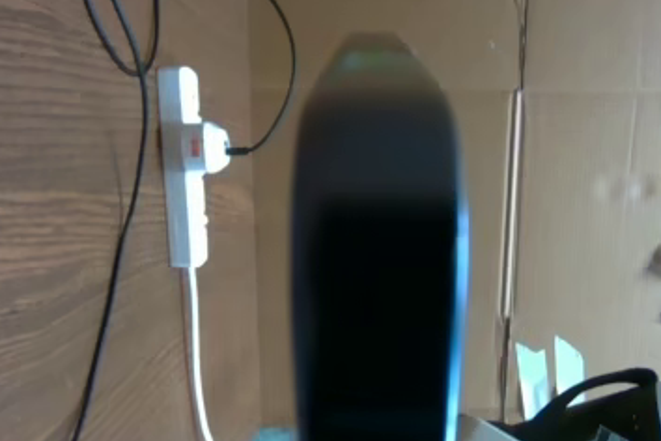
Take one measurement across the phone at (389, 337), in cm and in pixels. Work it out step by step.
Physical size ~ 1.4 cm
Edge pixels: (294, 337), (460, 337)
Apparent size = 460 - 294 = 166 px
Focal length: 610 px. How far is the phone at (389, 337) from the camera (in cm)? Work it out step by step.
Depth = focal length * physical size / apparent size = 610 * 1.4 / 166 = 5.1 cm
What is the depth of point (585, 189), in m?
1.021
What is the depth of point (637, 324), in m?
1.071
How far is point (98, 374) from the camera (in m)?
0.492
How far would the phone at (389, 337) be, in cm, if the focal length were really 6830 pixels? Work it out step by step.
Depth = focal length * physical size / apparent size = 6830 * 1.4 / 166 = 57.6 cm
